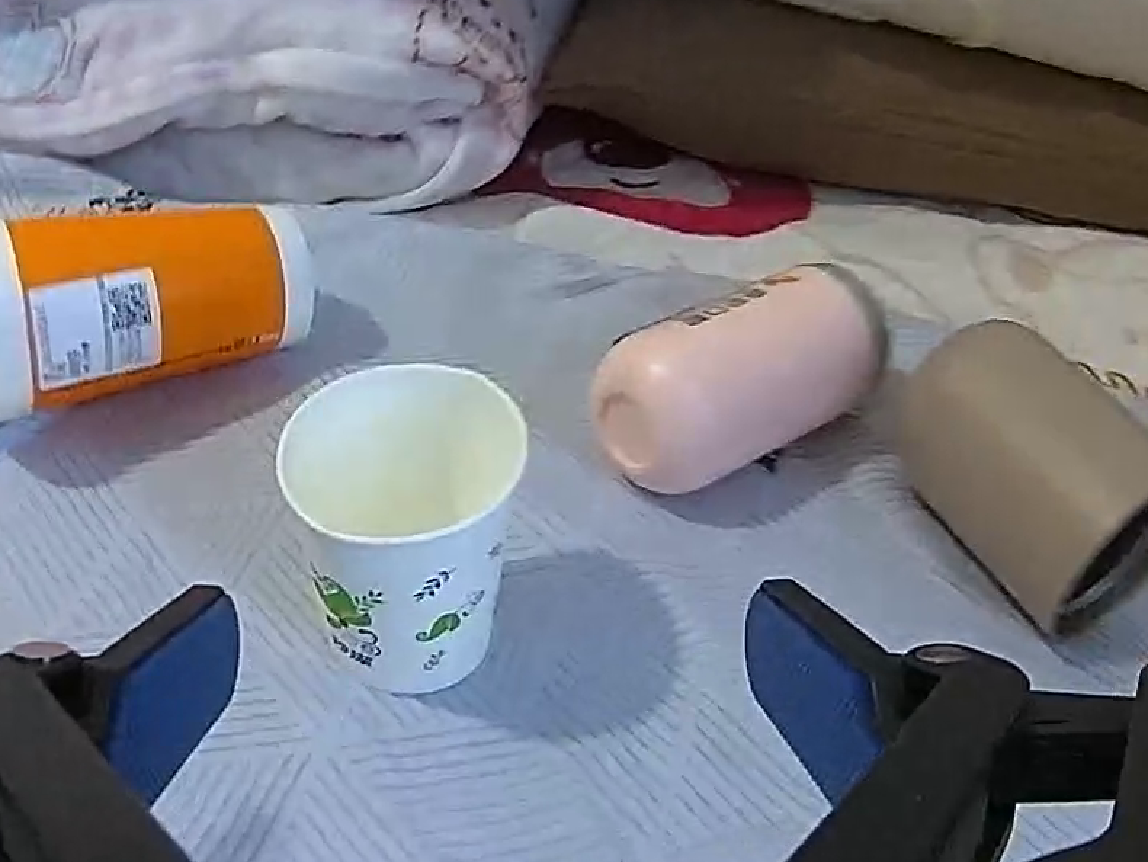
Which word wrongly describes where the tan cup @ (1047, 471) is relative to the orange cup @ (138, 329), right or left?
Left
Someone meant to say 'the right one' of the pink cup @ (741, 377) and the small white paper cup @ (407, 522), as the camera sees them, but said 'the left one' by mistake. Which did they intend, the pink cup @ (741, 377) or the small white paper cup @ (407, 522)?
The pink cup
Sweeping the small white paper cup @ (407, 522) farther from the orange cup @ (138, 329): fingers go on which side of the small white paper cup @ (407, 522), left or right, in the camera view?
Left
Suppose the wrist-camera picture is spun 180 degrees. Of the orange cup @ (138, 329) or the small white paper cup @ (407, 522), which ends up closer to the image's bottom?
The orange cup
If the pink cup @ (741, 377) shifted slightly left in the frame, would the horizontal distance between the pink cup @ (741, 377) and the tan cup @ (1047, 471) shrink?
No
